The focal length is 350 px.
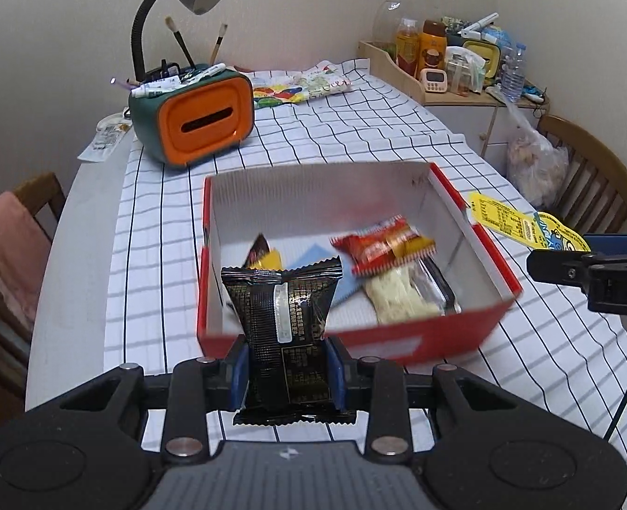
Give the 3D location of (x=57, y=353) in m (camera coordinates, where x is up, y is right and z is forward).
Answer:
(-0.115, -0.294, 0.315)

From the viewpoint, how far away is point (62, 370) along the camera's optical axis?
0.302 metres

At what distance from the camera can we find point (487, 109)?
865mm

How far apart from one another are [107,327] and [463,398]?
1.271ft

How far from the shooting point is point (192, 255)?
1.415 ft

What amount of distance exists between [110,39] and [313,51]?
0.579 m

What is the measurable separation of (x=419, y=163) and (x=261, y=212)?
0.674ft

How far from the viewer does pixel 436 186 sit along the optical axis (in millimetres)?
406

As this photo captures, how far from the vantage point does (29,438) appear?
0.152 feet

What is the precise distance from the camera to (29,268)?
0.504 meters

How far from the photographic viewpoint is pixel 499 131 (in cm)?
92.9

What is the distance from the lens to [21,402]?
39.9 cm

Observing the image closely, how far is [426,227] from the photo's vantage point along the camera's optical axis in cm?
45.5

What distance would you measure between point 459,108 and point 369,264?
0.698 meters

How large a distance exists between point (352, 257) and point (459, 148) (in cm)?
43.1

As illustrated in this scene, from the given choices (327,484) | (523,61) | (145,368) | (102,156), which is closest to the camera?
(327,484)

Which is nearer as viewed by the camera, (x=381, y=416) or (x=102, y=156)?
(x=381, y=416)

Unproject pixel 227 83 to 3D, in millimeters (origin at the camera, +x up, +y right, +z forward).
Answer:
(285, -139, 522)

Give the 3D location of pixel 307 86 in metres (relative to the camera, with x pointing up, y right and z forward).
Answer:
(0.407, -0.008, 0.784)

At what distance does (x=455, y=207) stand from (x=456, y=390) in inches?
12.74

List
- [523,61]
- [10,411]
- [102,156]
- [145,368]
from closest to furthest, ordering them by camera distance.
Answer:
1. [145,368]
2. [10,411]
3. [102,156]
4. [523,61]

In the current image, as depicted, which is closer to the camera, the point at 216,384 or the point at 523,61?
the point at 216,384
